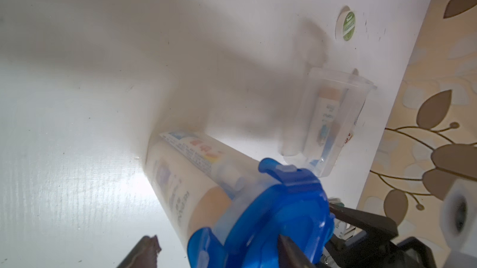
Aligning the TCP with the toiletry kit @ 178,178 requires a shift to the left.
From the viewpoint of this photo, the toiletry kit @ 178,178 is 5 inches away.
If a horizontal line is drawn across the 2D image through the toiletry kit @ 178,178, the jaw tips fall below it.
